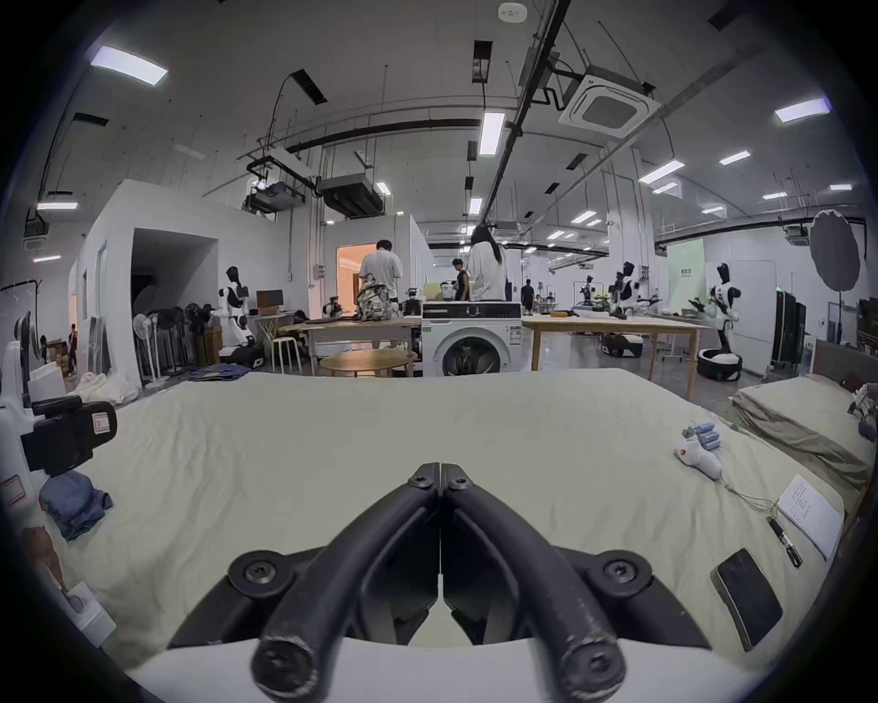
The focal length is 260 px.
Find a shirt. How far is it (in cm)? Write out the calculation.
Location: (486, 274)
Edge pixels: (467, 271), (505, 271)
Apparent size = 505 - 467 = 38 px
Real size ≈ 39.5 cm
Distance = focal length · real size / apparent size = 260 · 39.5 / 38 = 270.3 cm
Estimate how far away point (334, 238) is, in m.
6.120
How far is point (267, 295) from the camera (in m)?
4.685
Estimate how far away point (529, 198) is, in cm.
777.3
